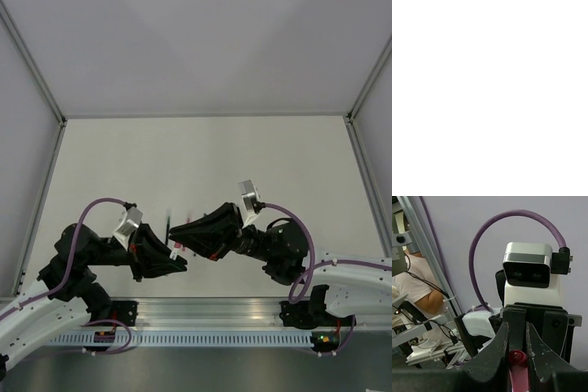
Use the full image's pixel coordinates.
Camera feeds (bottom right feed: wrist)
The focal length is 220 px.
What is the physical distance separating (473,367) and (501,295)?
0.735 feet

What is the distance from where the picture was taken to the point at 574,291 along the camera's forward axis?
26.04 inches

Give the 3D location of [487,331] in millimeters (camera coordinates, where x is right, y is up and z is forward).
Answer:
(-4, -77, 461)

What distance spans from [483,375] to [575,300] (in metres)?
0.658

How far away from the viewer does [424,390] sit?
3.4 cm

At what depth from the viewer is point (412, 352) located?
1.381 meters

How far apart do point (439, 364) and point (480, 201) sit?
0.981 m

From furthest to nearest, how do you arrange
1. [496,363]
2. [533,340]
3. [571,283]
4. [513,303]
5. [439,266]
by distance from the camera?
[439,266], [571,283], [513,303], [533,340], [496,363]

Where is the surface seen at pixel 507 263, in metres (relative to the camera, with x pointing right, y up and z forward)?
(0.016, 0.026, 0.192)

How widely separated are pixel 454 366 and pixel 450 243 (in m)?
0.595

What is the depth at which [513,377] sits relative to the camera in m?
0.125

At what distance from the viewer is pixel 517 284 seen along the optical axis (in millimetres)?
219

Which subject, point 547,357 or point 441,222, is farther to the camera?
point 441,222

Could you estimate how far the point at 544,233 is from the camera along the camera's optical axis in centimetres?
62.7

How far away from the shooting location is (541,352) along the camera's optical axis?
9.4cm

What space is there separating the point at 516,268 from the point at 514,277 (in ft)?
0.053

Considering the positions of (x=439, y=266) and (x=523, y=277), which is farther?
(x=439, y=266)

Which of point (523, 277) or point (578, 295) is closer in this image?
point (523, 277)

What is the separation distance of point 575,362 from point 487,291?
0.388 m

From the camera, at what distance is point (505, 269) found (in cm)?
20.2

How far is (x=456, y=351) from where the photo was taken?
1245 millimetres

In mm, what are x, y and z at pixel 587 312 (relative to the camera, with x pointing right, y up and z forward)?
(309, -58, 673)

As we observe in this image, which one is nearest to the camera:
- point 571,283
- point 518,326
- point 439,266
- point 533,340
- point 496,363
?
point 496,363
